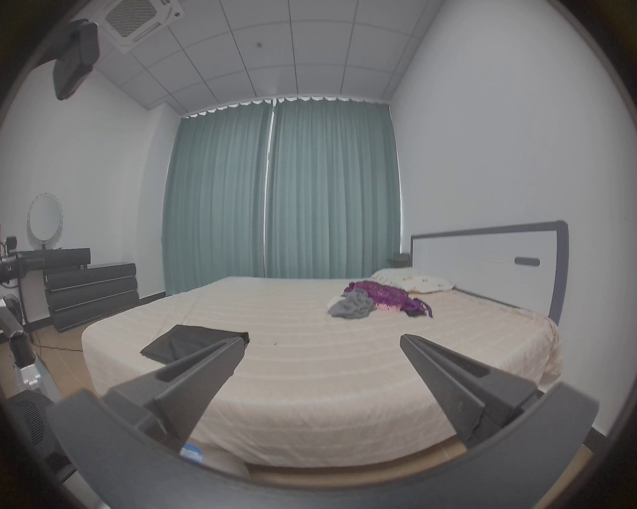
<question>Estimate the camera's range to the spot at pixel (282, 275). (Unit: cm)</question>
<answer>202.0</answer>
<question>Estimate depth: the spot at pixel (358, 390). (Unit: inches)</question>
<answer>12.9</answer>
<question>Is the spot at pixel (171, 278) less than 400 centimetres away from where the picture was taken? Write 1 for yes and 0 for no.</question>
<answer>1</answer>
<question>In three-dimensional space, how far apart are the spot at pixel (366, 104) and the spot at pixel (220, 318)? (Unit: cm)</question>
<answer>300.6</answer>
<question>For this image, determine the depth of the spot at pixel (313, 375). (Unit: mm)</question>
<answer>383</answer>
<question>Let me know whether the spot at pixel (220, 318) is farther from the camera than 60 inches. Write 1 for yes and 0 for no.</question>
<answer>0</answer>
